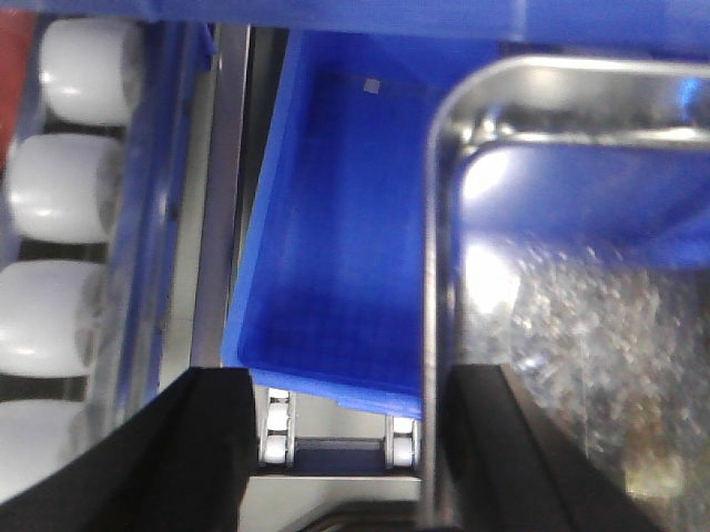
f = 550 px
I wonder if the surface at <624, 52> is further away from the camera than the surface at <615, 272>. True or false?
Answer: false
camera to the surface at <705, 93> distance pls
Answer: 16.0 centimetres or so.
What distance is the surface at <470, 213> from the camera at?
Answer: That's 18.3 centimetres.
Which is nearer to us in this shot, the surface at <327, 346> or the surface at <577, 165>?
Answer: It looks like the surface at <577, 165> is nearer.
Less than 100 centimetres between the lens and the surface at <332, 330>? True or false?
Answer: true
If you stretched a string from the surface at <615, 272> straight to the surface at <327, 346>, how long would it be?
Answer: My estimate is 47.3 centimetres.
